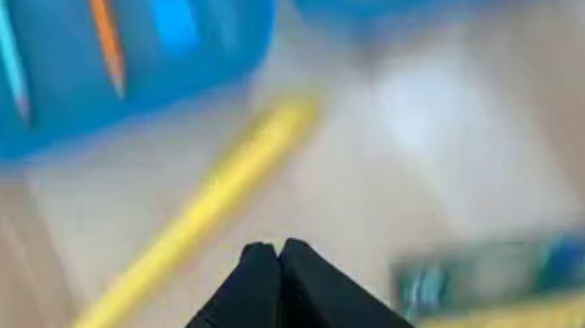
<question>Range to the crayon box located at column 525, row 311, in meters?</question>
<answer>0.175 meters from the camera.</answer>
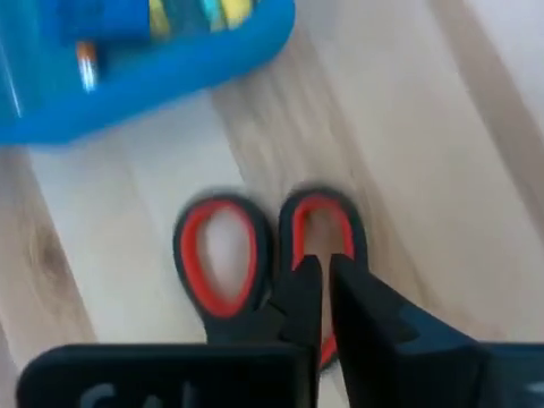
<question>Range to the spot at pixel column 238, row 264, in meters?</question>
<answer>0.149 meters from the camera.</answer>
